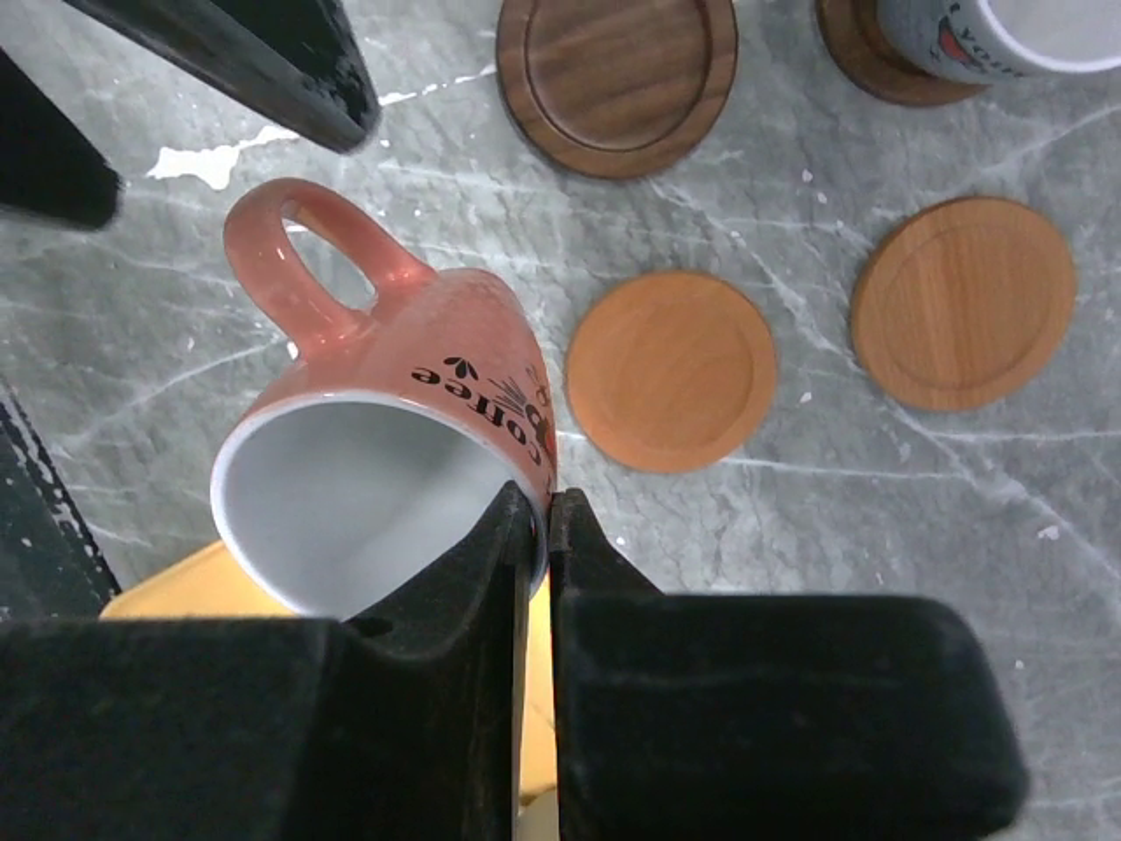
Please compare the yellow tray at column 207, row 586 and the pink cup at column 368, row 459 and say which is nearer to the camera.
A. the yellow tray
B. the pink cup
B. the pink cup

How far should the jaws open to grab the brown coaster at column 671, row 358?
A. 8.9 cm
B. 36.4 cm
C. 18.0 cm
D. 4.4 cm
A. 8.9 cm

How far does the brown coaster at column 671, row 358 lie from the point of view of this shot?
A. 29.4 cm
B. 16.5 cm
A. 29.4 cm

